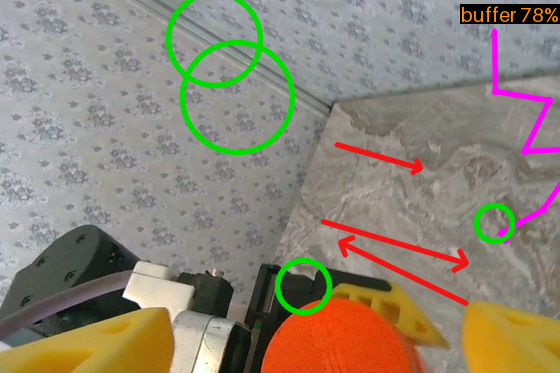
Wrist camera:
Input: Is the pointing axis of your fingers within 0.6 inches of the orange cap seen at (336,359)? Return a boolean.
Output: False
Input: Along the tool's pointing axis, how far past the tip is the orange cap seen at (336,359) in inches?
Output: 0.6 inches
